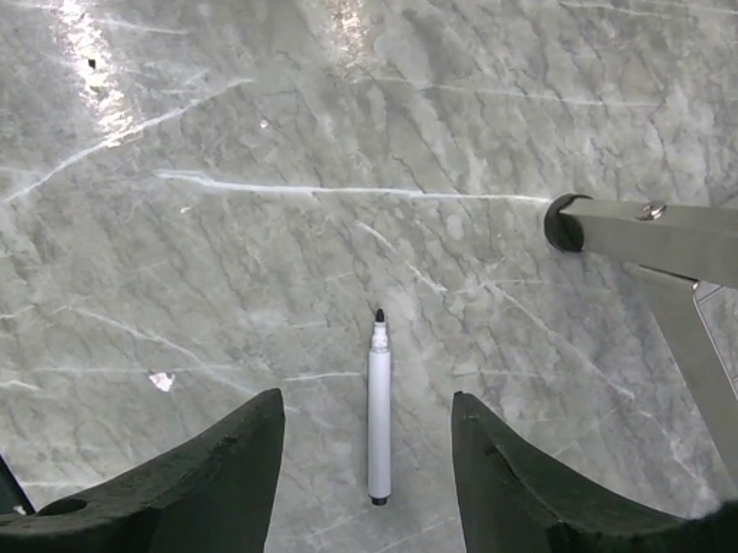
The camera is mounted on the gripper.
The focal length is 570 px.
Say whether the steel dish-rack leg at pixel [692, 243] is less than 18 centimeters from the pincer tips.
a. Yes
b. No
a
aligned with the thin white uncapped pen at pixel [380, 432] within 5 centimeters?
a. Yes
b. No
b
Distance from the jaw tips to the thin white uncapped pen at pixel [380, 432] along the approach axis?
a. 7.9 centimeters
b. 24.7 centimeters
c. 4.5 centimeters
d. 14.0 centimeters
c
